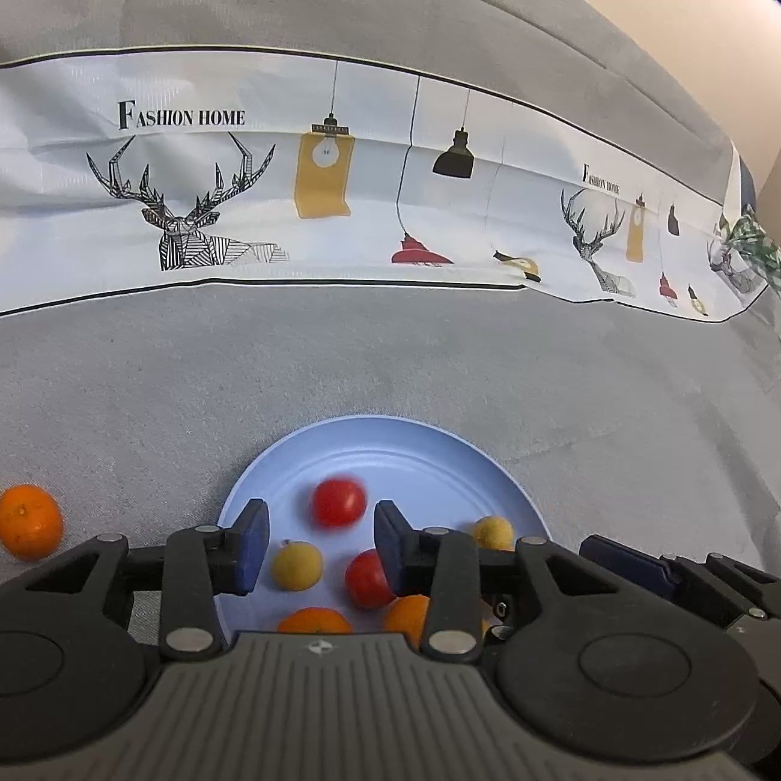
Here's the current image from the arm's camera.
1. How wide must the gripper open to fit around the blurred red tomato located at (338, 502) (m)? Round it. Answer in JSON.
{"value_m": 0.03}
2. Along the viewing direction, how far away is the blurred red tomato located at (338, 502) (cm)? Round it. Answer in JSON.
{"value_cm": 24}
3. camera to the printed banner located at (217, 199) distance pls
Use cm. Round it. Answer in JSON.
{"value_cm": 41}
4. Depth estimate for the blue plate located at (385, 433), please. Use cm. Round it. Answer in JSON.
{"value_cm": 28}
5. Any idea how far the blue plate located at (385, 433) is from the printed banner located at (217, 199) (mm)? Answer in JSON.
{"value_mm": 301}
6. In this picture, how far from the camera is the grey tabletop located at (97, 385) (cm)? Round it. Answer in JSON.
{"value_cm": 26}
